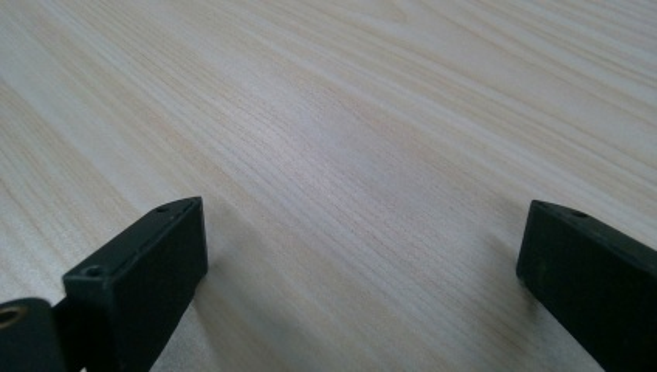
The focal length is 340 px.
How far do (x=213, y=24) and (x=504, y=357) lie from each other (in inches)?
6.37

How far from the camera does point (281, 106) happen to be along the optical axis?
0.412ft

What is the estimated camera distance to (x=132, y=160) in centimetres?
11.5

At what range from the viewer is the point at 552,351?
0.288 ft

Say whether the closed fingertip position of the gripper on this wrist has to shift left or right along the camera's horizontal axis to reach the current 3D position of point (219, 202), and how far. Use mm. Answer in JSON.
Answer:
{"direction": "left", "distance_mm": 43}

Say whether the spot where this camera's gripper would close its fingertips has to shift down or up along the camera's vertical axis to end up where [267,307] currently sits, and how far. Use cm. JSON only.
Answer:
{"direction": "down", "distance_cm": 2.7}

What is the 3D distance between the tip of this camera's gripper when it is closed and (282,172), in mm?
26

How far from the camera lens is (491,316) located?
92mm

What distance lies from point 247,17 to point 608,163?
0.498ft

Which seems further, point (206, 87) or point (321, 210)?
point (206, 87)

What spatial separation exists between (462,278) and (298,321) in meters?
0.048

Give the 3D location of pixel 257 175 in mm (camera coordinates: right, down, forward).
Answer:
(-23, -3, 112)

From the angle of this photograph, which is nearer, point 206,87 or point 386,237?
point 386,237

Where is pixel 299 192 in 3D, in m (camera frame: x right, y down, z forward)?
(-0.009, 0.002, 0.109)

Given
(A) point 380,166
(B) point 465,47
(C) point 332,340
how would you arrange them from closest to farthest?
1. (C) point 332,340
2. (A) point 380,166
3. (B) point 465,47

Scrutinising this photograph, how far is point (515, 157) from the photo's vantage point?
0.379 ft

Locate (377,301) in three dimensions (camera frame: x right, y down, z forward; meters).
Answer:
(0.014, 0.032, 0.094)

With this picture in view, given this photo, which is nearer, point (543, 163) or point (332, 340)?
point (332, 340)

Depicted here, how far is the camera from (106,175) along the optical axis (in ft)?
0.368

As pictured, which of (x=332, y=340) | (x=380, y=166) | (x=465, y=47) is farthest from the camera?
(x=465, y=47)

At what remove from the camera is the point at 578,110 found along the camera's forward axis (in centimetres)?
12.5

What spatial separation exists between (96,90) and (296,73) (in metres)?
0.078

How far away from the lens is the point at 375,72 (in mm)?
134

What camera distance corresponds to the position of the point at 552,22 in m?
0.148

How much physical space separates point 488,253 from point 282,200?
65mm

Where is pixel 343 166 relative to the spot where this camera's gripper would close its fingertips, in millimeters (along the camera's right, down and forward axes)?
(-4, -13, 1)

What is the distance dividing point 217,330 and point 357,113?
8.4 centimetres
